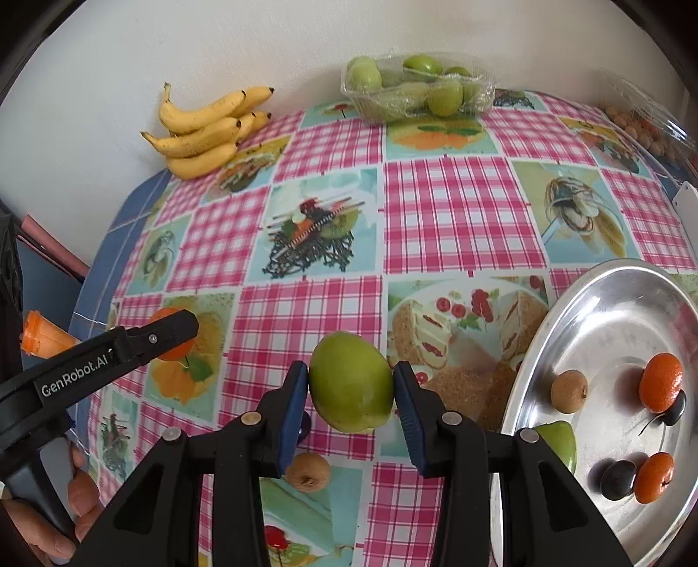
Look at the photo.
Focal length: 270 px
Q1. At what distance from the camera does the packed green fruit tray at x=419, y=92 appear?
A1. Roughly 215 millimeters.

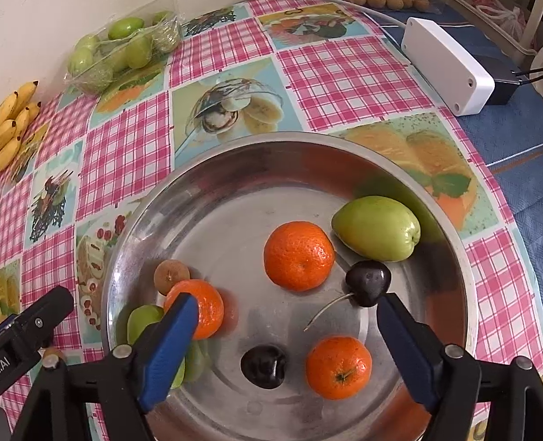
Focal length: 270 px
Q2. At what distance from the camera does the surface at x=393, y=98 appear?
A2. Roughly 208 millimeters.

